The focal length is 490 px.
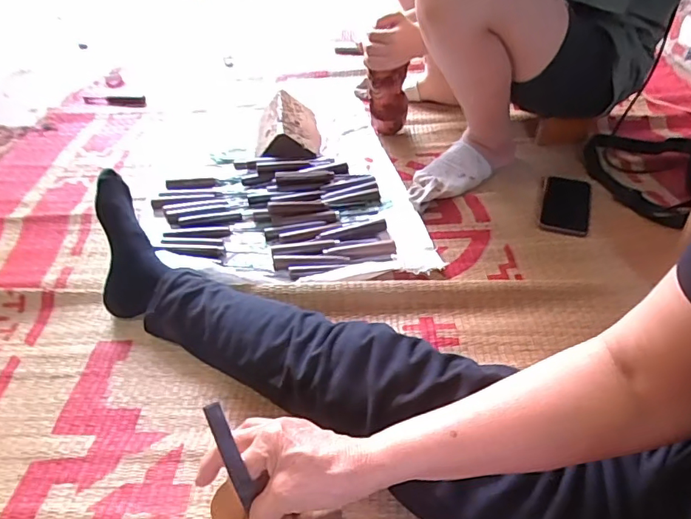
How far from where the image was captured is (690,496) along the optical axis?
36.1cm

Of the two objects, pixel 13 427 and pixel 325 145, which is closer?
pixel 13 427

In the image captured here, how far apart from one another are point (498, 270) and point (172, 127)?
0.77 m

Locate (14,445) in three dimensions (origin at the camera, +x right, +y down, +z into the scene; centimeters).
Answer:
(-37.7, 21.1, 55.3)

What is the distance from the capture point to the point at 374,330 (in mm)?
508

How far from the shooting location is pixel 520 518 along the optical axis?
1.310ft

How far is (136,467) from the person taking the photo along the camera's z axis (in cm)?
53.1

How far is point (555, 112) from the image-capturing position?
0.84 m

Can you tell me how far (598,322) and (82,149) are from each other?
101.1 centimetres

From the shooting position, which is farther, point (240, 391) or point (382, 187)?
point (382, 187)

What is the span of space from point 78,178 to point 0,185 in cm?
14.1

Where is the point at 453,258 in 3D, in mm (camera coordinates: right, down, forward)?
(170, -1, 766)

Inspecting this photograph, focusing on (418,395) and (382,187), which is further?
(382,187)

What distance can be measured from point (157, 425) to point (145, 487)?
0.237 feet

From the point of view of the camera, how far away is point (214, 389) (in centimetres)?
60.1

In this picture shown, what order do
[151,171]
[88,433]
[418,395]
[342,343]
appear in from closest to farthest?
[418,395], [342,343], [88,433], [151,171]

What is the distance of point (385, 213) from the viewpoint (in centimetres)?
84.4

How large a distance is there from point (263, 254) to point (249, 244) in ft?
0.13

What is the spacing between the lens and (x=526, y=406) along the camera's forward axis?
0.35 metres

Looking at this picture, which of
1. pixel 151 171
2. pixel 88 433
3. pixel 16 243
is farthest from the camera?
pixel 151 171

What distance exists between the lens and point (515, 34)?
65.7 centimetres

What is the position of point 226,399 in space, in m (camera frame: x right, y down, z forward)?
(-0.144, 0.170, 0.589)

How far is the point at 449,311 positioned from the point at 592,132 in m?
0.56
